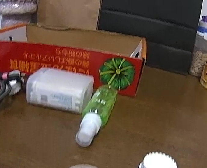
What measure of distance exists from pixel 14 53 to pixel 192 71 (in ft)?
1.486

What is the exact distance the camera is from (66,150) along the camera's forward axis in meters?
0.236

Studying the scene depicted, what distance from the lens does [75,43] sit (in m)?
0.608

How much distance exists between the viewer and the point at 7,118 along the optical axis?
278 millimetres

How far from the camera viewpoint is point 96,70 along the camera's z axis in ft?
1.258

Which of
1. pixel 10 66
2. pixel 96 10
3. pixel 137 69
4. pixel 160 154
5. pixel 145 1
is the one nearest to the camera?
pixel 160 154

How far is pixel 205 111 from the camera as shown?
392mm

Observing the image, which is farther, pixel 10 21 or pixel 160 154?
pixel 10 21

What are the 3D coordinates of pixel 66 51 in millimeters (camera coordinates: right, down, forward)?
(-61, -57, 378)

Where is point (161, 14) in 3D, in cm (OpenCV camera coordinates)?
(14.7, -18.5, 55.5)

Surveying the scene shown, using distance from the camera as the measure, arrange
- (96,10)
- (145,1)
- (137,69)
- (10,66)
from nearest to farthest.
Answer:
(137,69) → (10,66) → (145,1) → (96,10)

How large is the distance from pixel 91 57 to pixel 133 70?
71mm

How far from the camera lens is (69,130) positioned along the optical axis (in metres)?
0.272

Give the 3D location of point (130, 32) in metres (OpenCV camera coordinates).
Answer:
(0.072, -0.139, 0.589)

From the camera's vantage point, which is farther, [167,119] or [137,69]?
[137,69]

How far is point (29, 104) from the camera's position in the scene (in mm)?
318

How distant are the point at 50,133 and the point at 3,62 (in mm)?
219

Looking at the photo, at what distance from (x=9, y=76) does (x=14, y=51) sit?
88mm

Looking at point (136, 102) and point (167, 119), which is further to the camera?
point (136, 102)

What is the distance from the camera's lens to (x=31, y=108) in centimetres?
31.1

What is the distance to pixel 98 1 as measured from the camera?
627 millimetres

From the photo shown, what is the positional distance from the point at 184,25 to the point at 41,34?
1.249 ft

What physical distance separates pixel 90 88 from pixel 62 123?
0.231 ft
